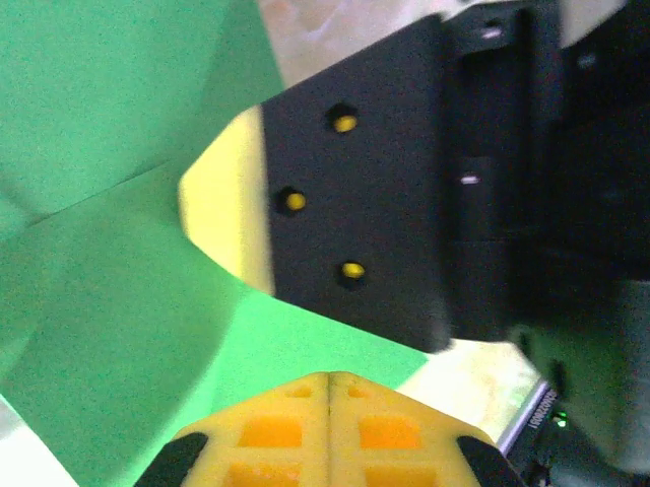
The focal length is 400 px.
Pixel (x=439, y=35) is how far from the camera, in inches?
2.7in from the camera.
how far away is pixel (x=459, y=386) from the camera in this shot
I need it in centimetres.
Close to 22.7cm.
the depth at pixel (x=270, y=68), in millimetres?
117mm.
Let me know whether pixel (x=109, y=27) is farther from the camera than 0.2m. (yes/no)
No.
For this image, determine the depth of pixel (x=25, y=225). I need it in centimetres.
8.3cm.
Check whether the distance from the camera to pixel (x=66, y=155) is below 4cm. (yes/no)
No.
